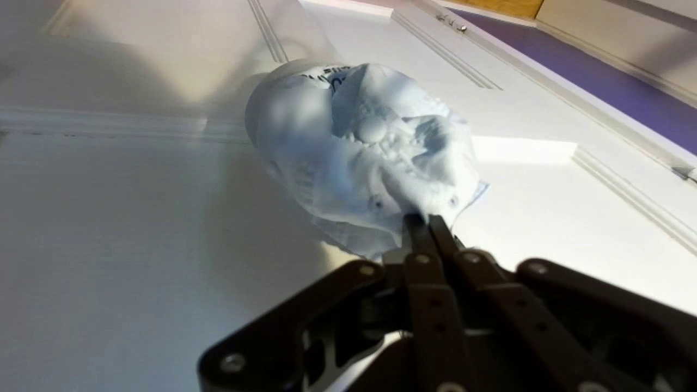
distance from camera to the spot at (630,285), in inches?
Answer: Estimated at 13.9 inches.
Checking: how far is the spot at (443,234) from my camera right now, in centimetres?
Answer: Around 14.8 centimetres.
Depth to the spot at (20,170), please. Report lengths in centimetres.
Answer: 29.8 centimetres from the camera.
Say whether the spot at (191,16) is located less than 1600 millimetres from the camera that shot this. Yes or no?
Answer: yes
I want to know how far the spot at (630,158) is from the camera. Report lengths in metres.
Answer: 0.554 metres from the camera.
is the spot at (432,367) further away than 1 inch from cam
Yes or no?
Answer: yes
